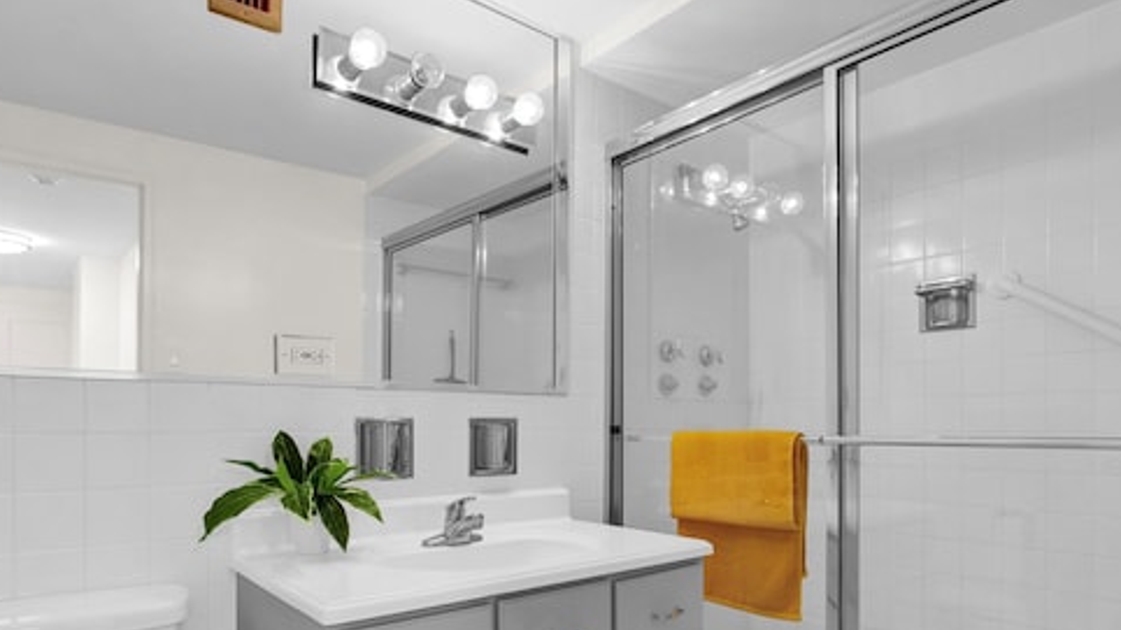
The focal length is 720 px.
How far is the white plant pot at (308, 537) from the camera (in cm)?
152.1
